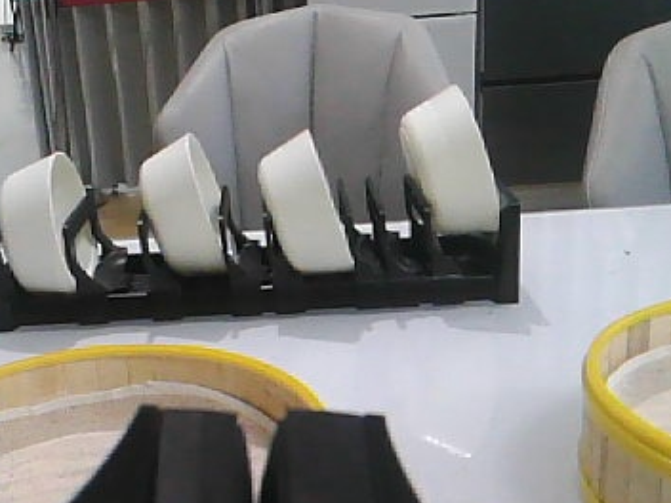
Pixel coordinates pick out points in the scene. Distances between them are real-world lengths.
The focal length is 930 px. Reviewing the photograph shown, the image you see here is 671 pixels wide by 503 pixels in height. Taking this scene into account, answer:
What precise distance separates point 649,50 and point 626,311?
20.24 inches

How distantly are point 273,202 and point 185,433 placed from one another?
592 millimetres

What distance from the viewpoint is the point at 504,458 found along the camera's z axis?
50.7 cm

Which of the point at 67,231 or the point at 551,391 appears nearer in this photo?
the point at 551,391

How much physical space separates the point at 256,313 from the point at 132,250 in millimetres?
207

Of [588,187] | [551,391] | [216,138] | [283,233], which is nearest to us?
[551,391]

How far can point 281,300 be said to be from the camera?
709 millimetres

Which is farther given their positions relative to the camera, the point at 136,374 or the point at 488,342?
the point at 488,342

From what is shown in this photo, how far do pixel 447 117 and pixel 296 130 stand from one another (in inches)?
34.60

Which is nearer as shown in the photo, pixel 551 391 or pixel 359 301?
pixel 551 391

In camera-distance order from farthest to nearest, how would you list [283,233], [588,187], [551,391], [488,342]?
[588,187]
[283,233]
[488,342]
[551,391]

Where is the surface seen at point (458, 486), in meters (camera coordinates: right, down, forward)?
(0.062, 0.120, 0.483)

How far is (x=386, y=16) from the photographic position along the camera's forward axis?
155.9 centimetres

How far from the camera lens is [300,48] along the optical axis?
1564 mm

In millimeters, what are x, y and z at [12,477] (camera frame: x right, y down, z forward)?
(-164, 115, 463)

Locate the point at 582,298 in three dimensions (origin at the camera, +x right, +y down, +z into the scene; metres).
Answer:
(0.185, 0.035, 0.725)

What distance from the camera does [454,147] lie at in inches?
27.50

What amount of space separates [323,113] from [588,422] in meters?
1.161

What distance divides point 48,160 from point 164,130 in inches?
30.25

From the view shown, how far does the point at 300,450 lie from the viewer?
0.340ft

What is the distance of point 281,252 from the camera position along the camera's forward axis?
72.2 centimetres

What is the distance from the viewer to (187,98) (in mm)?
1493

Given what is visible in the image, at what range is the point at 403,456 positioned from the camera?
51.4 cm
